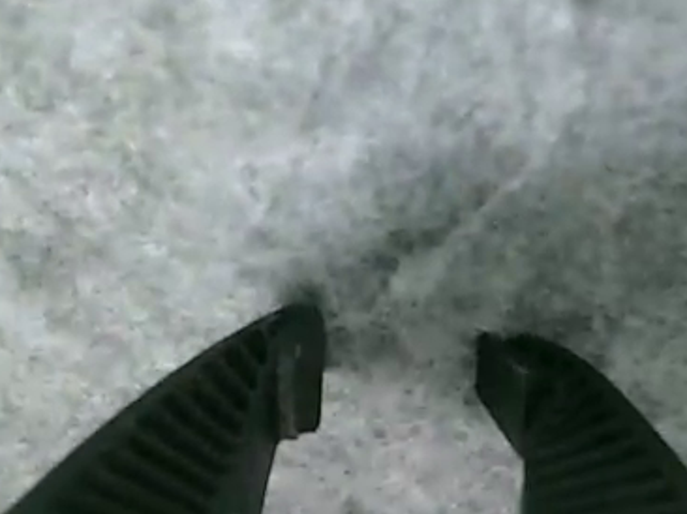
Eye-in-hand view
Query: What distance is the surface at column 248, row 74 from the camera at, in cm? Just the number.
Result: 8.5
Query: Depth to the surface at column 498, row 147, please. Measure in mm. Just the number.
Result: 87
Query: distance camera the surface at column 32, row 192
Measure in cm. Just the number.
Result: 9.8
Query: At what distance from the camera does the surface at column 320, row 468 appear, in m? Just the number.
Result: 0.121
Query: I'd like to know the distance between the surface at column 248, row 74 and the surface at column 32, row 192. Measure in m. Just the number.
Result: 0.031
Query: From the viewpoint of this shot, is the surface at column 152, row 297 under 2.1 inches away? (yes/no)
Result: no
